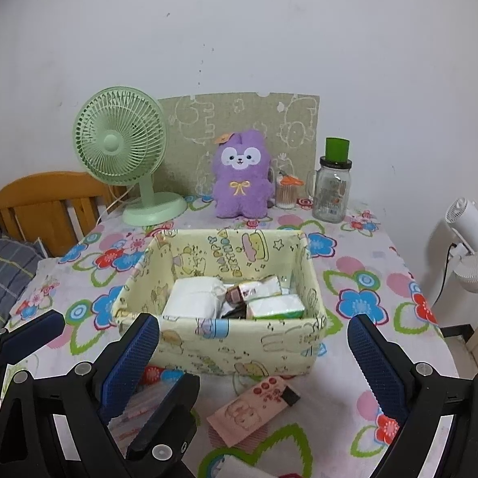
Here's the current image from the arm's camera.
Measured in real life, the narrower of the pale yellow cartoon-print box at 246,347 and the pink packet is the pink packet.
the on-screen vertical direction for getting the purple plush bunny to the pink packet is down
Considering only the image's vertical axis, the way the green lid lies from the pink packet is up.
Compared with the purple plush bunny, the green lid sits to the right in the photo.
Since the pale yellow cartoon-print box at 246,347 won't move, the green lid must go to the left in the image to meet it.
Against the pale yellow cartoon-print box at 246,347, in depth from the camera, the green lid is farther.
Relative to the green lid, the pink packet in camera depth is closer.
